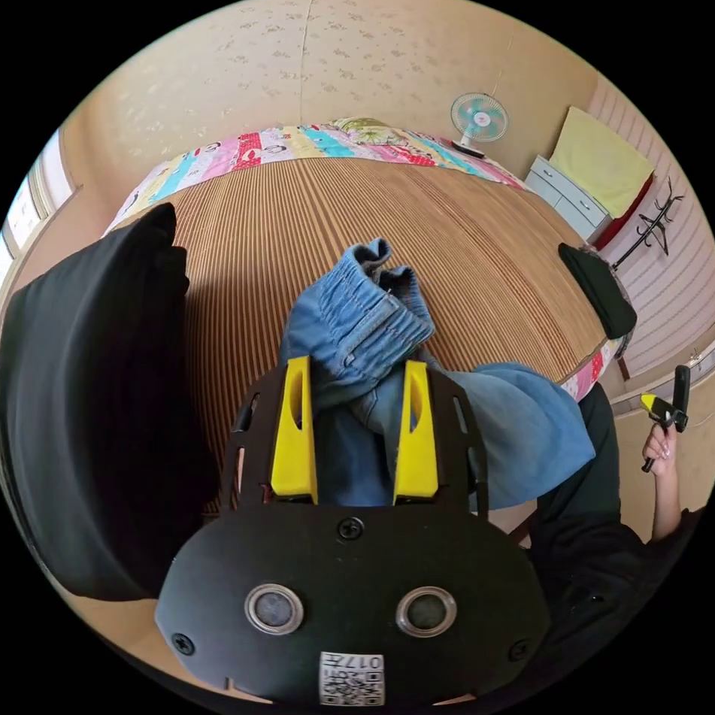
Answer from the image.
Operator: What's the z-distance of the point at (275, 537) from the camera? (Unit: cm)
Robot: Roughly 4 cm
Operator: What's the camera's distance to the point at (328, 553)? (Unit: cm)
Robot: Roughly 4 cm
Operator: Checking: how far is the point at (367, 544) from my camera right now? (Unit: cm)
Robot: Roughly 4 cm
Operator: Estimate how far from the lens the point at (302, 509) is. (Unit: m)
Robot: Roughly 0.05 m
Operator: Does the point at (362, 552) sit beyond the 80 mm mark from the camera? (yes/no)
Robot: No
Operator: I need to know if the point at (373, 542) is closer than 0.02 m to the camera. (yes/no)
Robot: No
